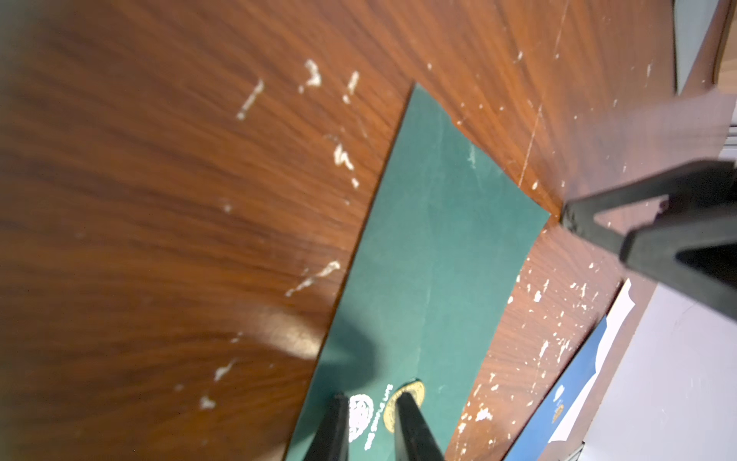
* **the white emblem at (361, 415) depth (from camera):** 10.4 centimeters
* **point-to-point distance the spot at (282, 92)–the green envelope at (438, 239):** 7.1 centimeters
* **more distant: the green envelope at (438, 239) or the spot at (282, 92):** the green envelope at (438, 239)
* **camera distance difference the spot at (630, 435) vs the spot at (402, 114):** 46.5 centimeters
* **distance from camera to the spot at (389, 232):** 8.7 centimeters
